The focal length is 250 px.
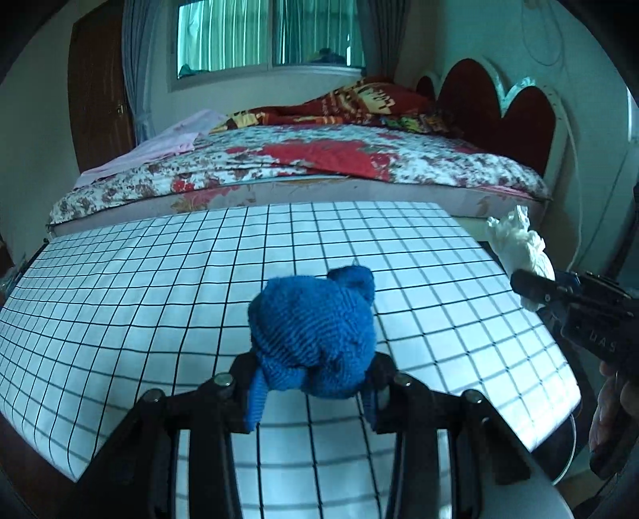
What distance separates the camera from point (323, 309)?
0.270 feet

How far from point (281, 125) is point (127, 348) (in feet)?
3.727

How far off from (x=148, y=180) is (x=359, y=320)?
642 mm

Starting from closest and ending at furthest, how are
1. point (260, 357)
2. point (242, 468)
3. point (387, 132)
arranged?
point (260, 357) → point (242, 468) → point (387, 132)

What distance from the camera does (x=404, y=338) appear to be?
24.6 cm

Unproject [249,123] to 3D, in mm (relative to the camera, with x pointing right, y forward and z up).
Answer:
(-330, 1079, 776)

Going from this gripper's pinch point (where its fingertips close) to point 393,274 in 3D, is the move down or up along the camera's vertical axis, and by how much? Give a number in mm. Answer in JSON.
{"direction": "up", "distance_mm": 31}

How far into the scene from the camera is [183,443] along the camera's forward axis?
0.156 m

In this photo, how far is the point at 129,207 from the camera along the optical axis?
1.625ft

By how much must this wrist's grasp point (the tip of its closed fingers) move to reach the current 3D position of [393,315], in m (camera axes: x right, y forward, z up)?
(0.095, 0.141, -0.016)

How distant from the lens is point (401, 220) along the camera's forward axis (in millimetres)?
447

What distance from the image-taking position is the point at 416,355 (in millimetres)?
229

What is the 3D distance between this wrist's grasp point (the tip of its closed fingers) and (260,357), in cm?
4.8

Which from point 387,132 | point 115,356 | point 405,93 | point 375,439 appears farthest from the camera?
point 405,93

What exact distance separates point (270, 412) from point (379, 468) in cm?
10.7

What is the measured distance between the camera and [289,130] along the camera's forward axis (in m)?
0.877

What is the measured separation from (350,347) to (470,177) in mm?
727

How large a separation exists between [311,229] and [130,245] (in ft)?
1.194

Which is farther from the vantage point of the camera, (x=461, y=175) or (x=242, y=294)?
(x=461, y=175)

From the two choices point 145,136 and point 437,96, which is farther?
point 145,136

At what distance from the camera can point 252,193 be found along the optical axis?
1.762 ft

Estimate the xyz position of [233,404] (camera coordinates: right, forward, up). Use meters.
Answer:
(-0.026, 0.068, -0.043)

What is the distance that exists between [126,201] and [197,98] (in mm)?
1532

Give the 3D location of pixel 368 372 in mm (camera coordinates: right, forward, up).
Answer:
(21, 86, -38)

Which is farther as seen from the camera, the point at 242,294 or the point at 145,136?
the point at 145,136

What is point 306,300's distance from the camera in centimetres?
8.4

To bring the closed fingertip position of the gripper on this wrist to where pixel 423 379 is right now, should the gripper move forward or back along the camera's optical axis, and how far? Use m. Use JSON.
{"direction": "forward", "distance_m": 0.075}
